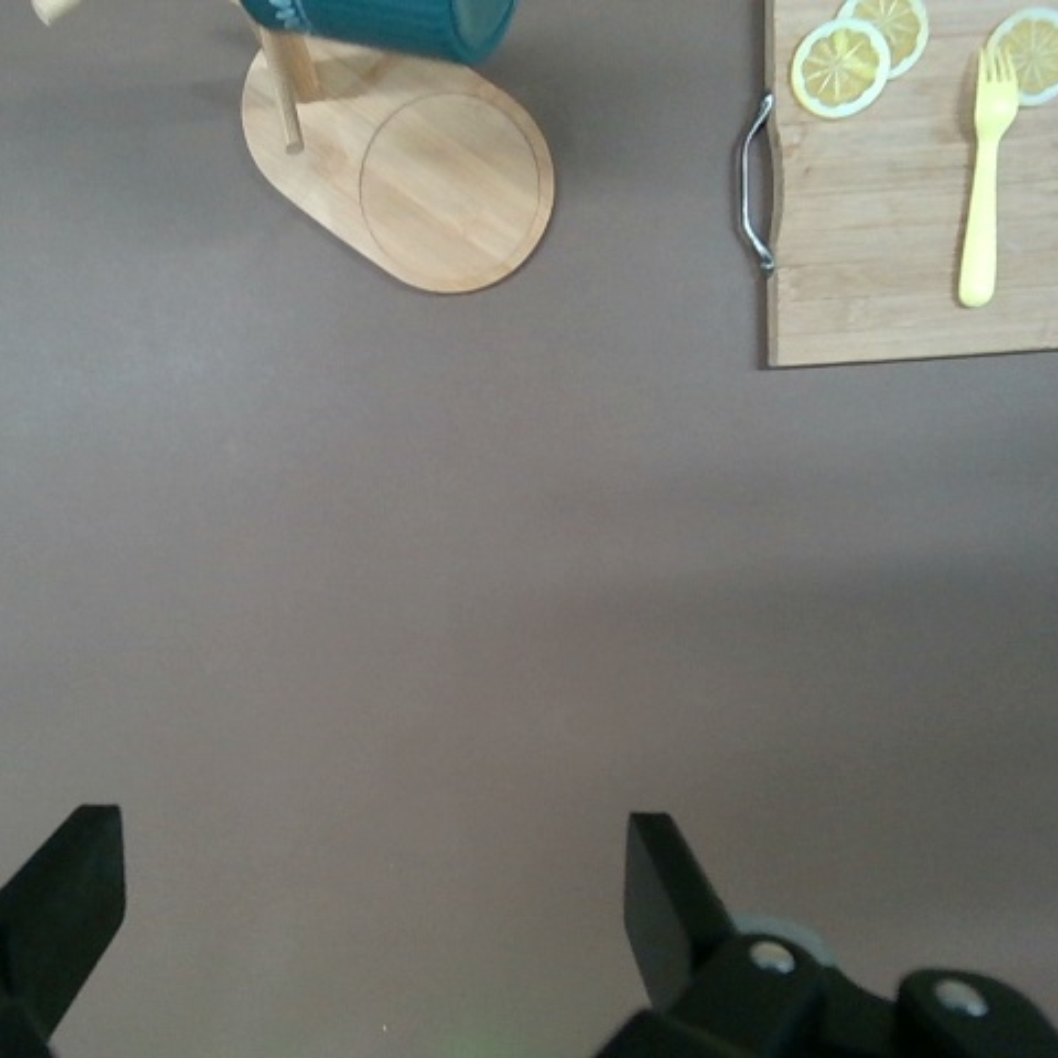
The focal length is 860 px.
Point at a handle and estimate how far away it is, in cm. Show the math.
Location: (979, 247)
Endpoints: (976, 307), (984, 142)
Size in the image = √((984 - 976)² + (307 - 142)²) = 165 px
Physical size ≈ 10.4 cm
Depth = focal length · physical size / size in the image = 860 · 10.4 / 165 = 54.2 cm
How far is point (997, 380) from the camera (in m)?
0.591
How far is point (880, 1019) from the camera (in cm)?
10.1
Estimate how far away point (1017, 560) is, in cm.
61.0
